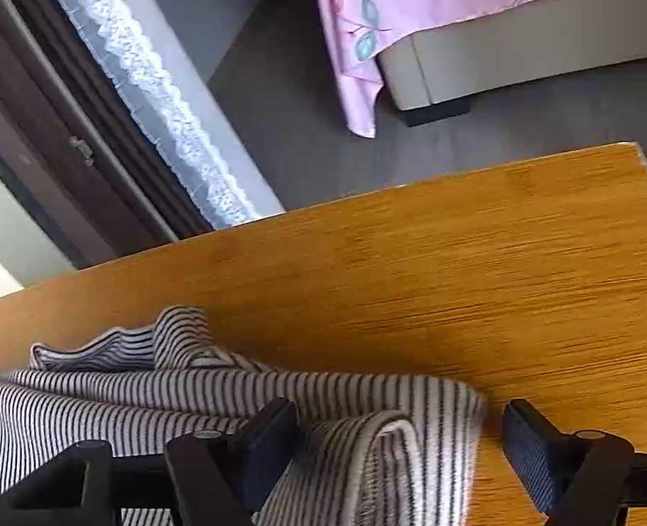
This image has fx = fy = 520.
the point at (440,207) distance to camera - 24.0cm
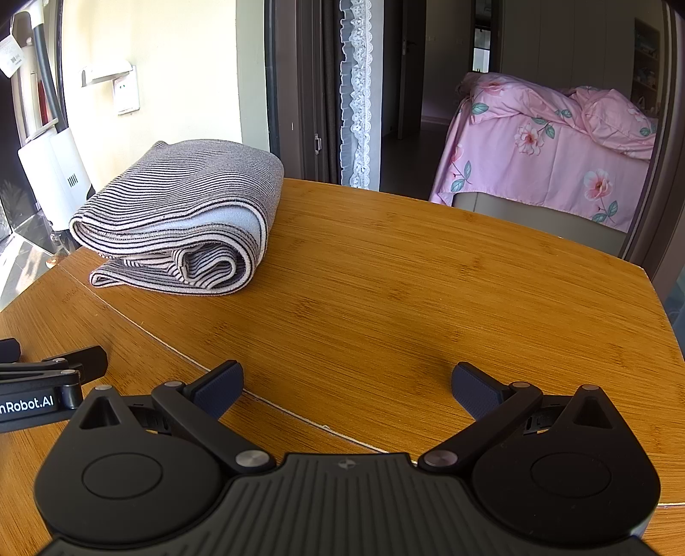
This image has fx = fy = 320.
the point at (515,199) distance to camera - 99.3cm
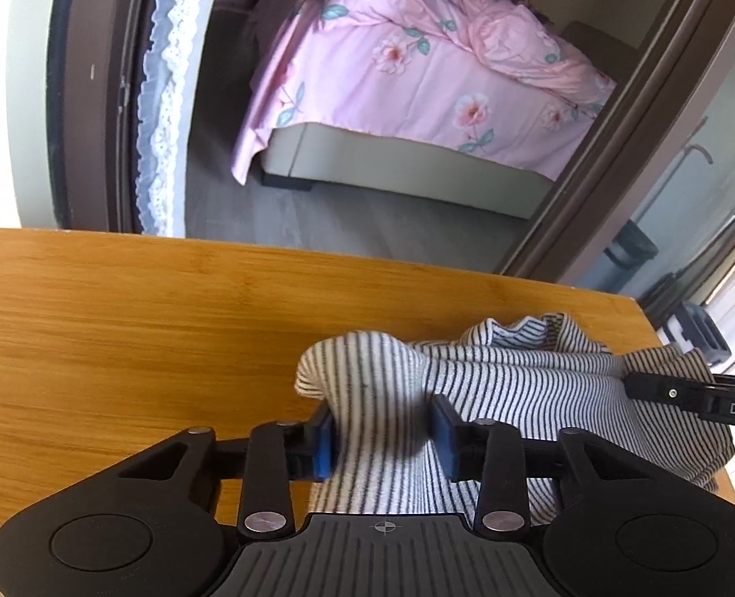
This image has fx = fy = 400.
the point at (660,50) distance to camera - 43.5cm
